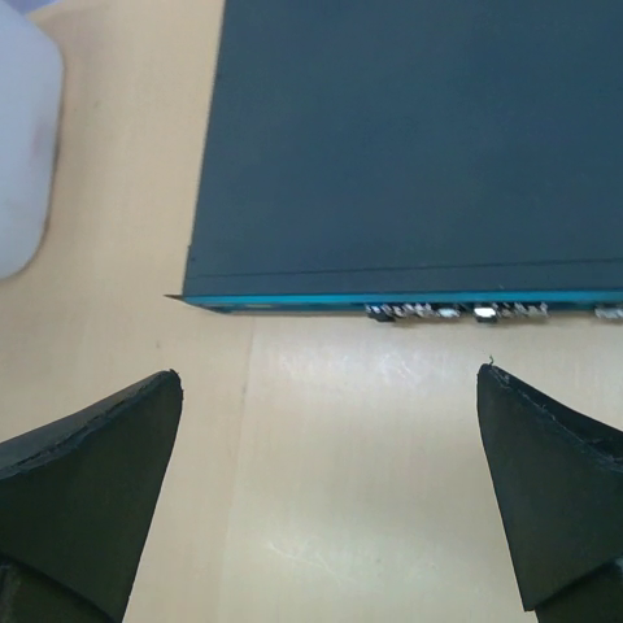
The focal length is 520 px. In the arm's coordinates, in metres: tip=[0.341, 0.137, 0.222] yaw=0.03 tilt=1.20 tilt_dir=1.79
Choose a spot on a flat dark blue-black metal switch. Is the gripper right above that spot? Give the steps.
Flat dark blue-black metal switch: pixel (473, 143)
Where the gripper would land: (476, 423)
Offset right in the image ≈ 0.023 m
Offset up in the image ≈ 0.162 m
Image right, in the arm's axes = (cos(yaw), sin(yaw)) = (cos(0.03), sin(0.03)) = (1.000, 0.030)
Image up, in the arm's axes = (-sin(yaw), cos(yaw)) = (-0.030, 1.000)
Move = offset right × image right + offset up × image up = 0.023 × (1.000, 0.030) + 0.162 × (-0.030, 1.000) = (0.018, 0.163) m
New position = tip + move = (0.341, 0.137) + (0.018, 0.163) = (0.359, 0.300) m
Distance to move = √(0.018² + 0.163²) = 0.164 m
Lined up (within 0.02 m)? 0.164 ≥ 0.02, so no
